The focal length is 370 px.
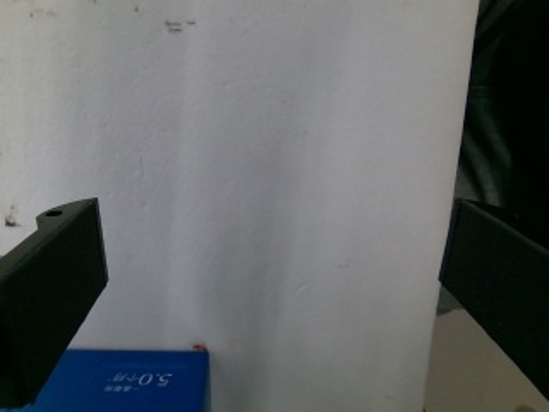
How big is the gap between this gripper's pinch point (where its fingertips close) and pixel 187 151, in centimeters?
11.1

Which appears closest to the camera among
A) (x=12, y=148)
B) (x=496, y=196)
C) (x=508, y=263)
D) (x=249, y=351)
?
(x=508, y=263)

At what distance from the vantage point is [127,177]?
20.6 cm

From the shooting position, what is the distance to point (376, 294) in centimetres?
23.6

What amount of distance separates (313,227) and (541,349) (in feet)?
0.507

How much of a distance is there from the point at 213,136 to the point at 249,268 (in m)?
0.081

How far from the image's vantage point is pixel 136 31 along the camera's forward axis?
7.55 inches

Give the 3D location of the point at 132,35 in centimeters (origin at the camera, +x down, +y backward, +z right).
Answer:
(-9.1, -19.2, -7.6)

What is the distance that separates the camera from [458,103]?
218 mm

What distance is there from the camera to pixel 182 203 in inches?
8.35

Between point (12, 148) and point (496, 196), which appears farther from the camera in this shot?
point (496, 196)

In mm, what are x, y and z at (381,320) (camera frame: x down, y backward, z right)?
(72, -240, 67)

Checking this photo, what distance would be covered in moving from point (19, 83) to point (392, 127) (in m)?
0.207

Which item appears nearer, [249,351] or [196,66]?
[196,66]

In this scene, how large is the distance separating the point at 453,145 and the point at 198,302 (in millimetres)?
176

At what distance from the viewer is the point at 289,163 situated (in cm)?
21.5

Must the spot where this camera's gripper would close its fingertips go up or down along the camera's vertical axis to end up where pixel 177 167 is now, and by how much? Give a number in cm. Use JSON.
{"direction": "up", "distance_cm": 2.9}

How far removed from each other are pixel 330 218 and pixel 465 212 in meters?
0.133

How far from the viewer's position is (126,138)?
0.202 metres

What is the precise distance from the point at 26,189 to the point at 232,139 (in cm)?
12.2

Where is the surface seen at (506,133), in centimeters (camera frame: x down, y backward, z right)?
(-6.1, -32.9, 19.3)

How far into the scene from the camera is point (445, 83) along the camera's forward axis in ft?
0.706

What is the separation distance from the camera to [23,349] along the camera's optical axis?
63 millimetres

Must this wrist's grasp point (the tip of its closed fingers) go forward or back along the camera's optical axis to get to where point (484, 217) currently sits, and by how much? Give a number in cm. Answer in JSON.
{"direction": "back", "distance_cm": 2.8}

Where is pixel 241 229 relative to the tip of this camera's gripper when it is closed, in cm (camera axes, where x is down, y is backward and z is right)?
(0.6, -10.5, -1.9)

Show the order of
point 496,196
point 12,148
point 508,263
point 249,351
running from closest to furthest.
point 508,263, point 12,148, point 249,351, point 496,196

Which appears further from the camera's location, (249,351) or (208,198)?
(249,351)
